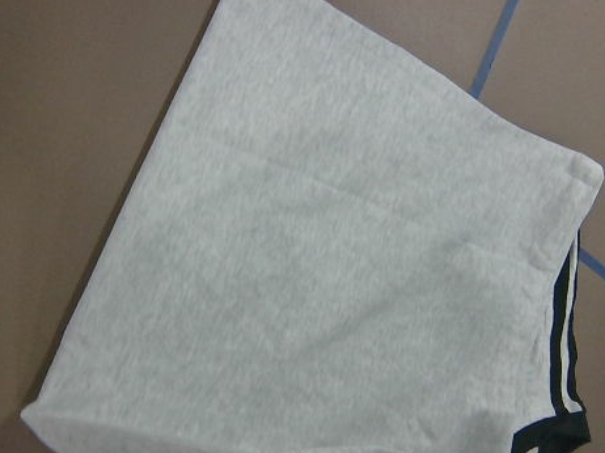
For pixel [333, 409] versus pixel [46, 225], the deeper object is pixel [333, 409].
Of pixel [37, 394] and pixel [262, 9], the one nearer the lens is pixel [37, 394].
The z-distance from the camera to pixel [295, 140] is 0.393 meters.
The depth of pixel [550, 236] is 0.478 meters.
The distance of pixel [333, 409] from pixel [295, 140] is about 0.175 meters.
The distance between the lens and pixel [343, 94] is 0.409 meters.
